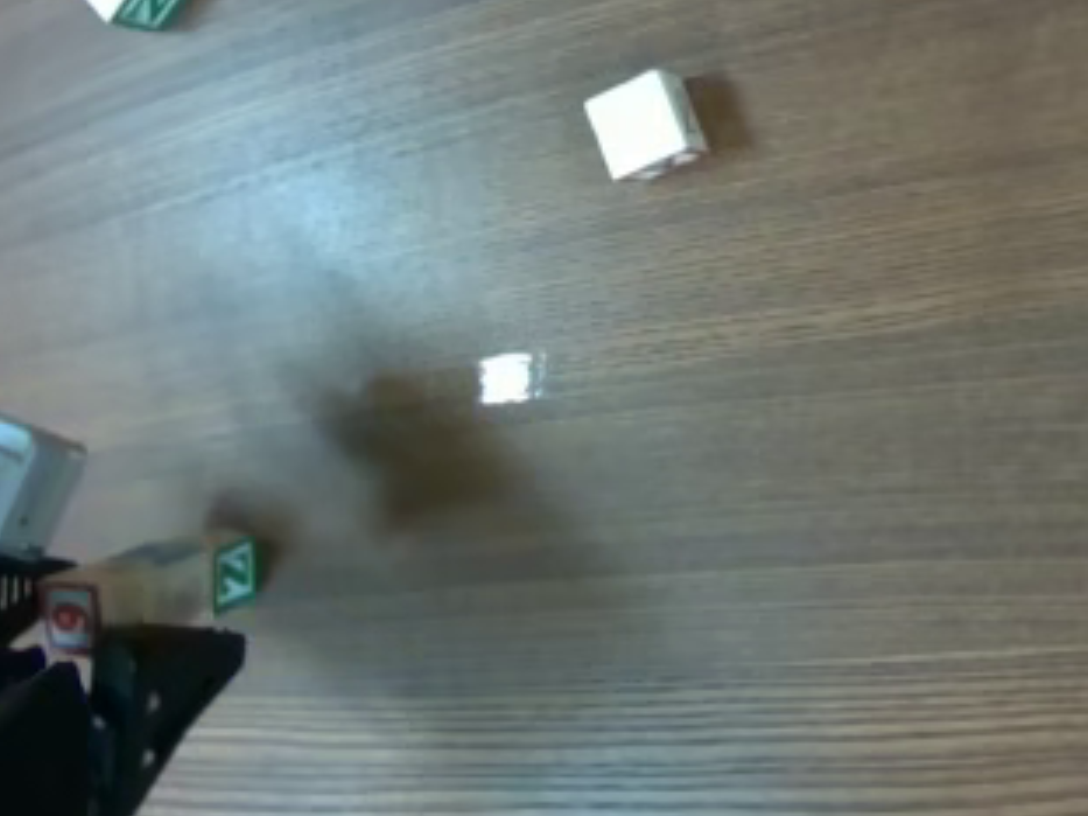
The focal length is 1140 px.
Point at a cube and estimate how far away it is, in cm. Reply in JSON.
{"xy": [641, 113], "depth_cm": 40.4}
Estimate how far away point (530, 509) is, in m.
0.460
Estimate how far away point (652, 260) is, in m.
0.436
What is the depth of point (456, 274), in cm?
46.4
